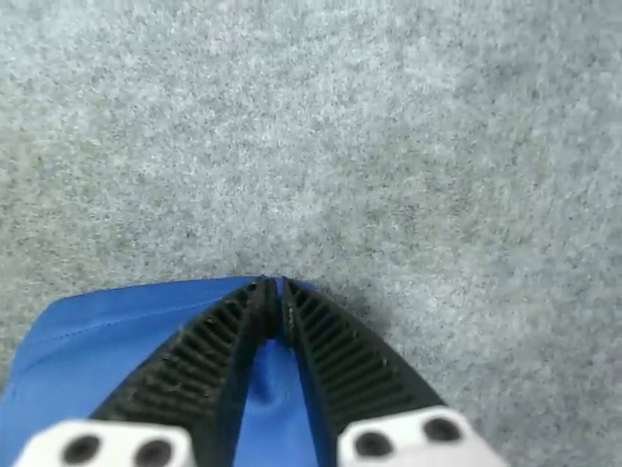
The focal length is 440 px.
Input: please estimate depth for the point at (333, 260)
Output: Approx. 15.6 cm
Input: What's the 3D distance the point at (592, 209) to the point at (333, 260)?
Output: Approx. 8.6 cm
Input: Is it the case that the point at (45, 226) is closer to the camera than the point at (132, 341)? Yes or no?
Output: No
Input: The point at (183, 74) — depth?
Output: Approx. 14.7 cm
